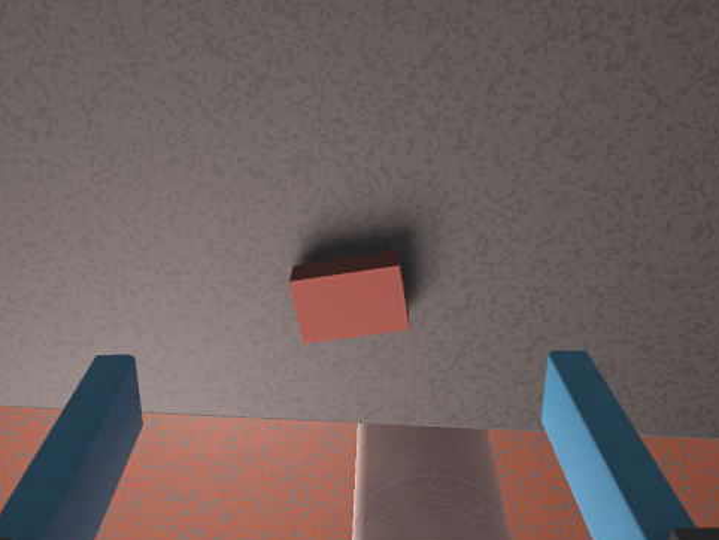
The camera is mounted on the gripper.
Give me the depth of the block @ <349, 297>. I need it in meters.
Roughly 0.181 meters from the viewpoint.
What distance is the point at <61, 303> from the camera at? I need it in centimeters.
The camera is 19.4 centimeters from the point at <61, 303>.
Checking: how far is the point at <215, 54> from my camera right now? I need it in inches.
I'd estimate 6.5 inches.
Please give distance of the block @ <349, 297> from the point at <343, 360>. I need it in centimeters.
I'd say 2.5 centimeters.
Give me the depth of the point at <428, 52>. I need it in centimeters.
Its depth is about 16.5 centimeters.
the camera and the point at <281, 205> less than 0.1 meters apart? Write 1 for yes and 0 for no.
0
